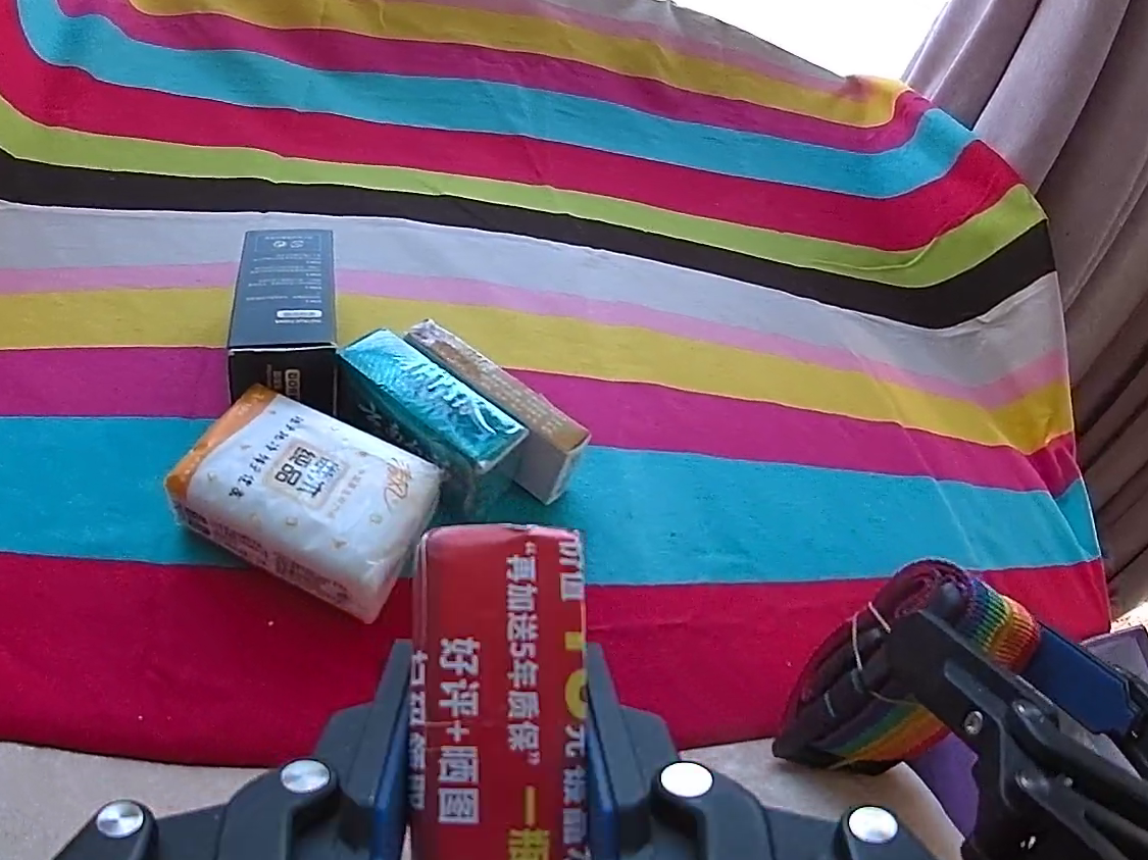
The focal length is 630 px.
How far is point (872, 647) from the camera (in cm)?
14.6
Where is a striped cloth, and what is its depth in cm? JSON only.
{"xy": [593, 197], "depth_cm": 41.7}
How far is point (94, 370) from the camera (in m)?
0.221
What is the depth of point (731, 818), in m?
0.066
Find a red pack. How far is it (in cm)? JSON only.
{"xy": [496, 707], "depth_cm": 8.9}
